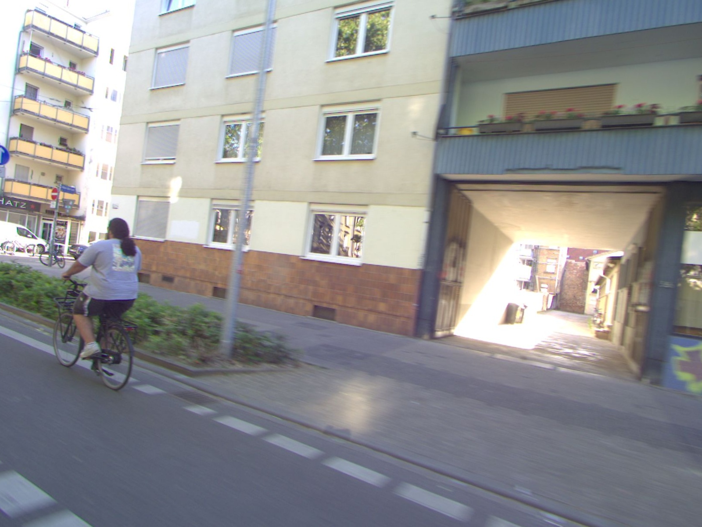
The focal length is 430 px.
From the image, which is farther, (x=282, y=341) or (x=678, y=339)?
(x=678, y=339)

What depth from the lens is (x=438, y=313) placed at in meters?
10.8

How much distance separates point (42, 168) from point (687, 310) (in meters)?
37.1

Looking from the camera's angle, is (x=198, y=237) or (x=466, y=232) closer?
(x=466, y=232)

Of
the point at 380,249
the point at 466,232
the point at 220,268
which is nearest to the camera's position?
the point at 380,249

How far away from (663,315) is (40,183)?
36648 millimetres

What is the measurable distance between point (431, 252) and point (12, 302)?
9.44 meters

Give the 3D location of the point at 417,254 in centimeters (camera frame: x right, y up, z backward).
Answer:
(166, 20, -1096)

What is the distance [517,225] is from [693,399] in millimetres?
8701

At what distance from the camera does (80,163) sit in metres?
31.1

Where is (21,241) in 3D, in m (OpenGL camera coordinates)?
(-21.96, 1.41, -27.84)

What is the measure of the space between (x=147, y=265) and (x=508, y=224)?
533 inches

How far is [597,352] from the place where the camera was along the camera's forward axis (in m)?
13.5

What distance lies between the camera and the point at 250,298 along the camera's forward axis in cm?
1332

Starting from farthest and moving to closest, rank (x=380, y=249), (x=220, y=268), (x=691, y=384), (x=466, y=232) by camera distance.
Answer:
(x=220, y=268)
(x=466, y=232)
(x=380, y=249)
(x=691, y=384)

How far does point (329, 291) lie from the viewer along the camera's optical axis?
473 inches

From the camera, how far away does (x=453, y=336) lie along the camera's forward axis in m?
12.4

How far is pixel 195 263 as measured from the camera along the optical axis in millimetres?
14566

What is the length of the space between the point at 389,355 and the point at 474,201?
620 cm

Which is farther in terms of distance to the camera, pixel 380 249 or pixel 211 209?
pixel 211 209

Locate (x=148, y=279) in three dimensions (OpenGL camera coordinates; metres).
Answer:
(-2.32, -0.17, -4.86)

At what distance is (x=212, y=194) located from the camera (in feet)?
47.3

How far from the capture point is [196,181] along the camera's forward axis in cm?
1488
